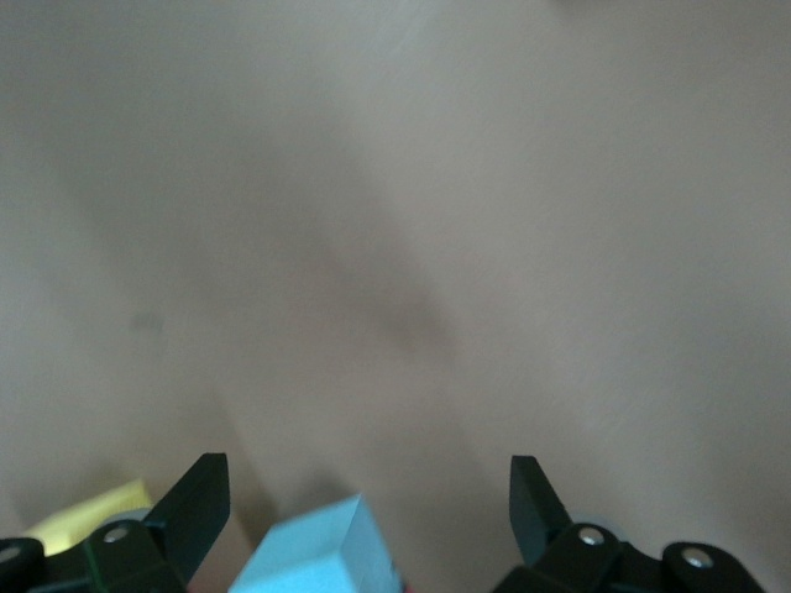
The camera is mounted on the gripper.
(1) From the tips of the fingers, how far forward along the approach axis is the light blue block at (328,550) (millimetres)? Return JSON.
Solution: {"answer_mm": 51}
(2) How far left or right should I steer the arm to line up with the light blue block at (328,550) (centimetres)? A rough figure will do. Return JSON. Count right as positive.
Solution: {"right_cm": -2}
